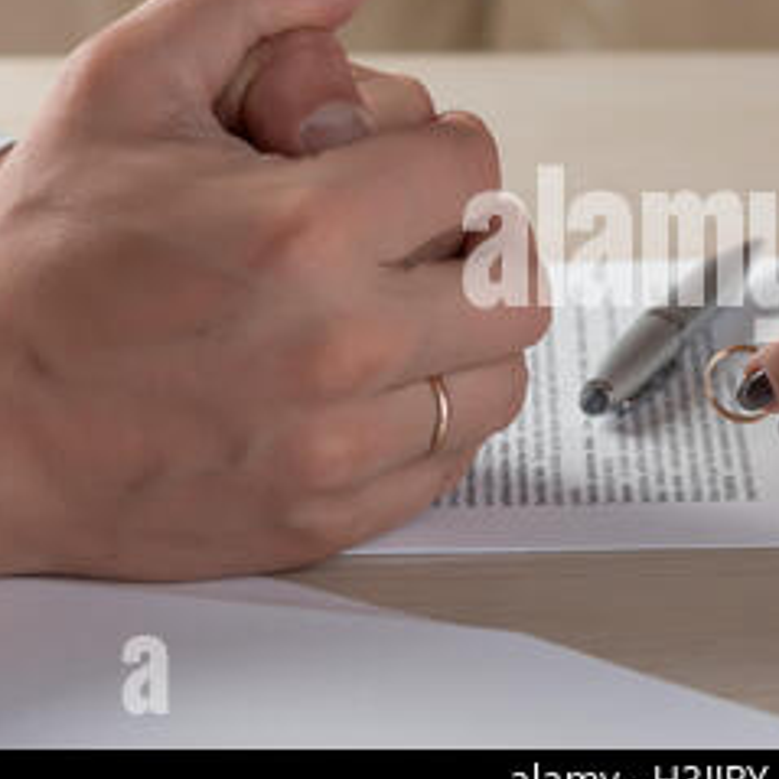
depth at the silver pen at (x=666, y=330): 85.7 centimetres
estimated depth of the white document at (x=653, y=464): 80.8 centimetres
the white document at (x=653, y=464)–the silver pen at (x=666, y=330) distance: 6.4 centimetres
